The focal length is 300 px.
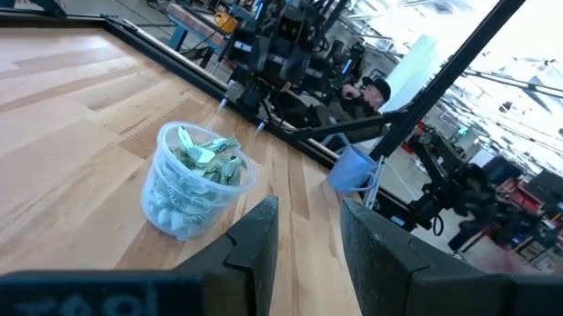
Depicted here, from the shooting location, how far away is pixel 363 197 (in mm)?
776

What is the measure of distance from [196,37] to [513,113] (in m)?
4.265

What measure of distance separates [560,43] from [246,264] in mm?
5206

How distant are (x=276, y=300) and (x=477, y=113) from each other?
4.793 metres

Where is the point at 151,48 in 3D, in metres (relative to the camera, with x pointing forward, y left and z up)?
(0.697, 0.305, 0.257)

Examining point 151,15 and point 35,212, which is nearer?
point 35,212

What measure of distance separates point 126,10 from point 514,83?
5.083 m

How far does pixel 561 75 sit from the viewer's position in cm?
372.5

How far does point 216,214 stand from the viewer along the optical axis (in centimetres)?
28.4

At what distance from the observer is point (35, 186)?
0.261 metres

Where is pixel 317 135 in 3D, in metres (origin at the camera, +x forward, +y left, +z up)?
(0.781, -0.097, 0.059)

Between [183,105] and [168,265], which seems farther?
[183,105]

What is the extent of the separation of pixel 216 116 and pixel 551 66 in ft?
16.115

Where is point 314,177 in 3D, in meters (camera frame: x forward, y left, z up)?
(0.679, -0.076, -0.045)

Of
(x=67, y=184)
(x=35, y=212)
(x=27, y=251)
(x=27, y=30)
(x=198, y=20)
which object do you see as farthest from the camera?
(x=198, y=20)

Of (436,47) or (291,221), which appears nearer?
(291,221)

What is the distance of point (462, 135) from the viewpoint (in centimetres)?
415.7

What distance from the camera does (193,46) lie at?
192.7 cm

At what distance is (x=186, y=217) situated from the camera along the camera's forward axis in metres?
0.261

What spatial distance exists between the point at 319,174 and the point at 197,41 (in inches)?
54.85

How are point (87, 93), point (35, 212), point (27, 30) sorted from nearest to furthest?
point (35, 212) → point (87, 93) → point (27, 30)

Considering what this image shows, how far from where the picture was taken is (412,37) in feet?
13.759

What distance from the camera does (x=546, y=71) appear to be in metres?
3.783
